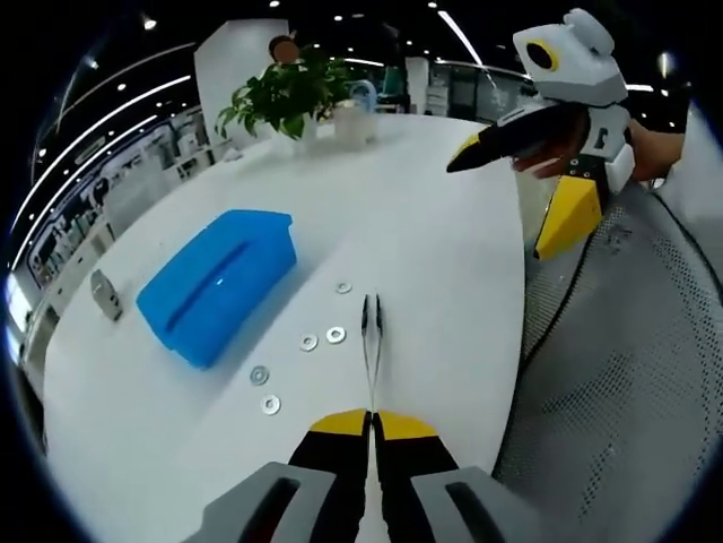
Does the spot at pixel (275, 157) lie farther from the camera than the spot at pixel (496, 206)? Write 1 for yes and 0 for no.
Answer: 1
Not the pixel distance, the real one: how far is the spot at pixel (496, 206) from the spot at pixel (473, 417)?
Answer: 316 mm
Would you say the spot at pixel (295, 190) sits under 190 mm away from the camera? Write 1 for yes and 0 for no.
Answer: 0
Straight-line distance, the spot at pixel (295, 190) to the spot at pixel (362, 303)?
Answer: 301 mm
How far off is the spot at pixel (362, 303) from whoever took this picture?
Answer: 210 mm
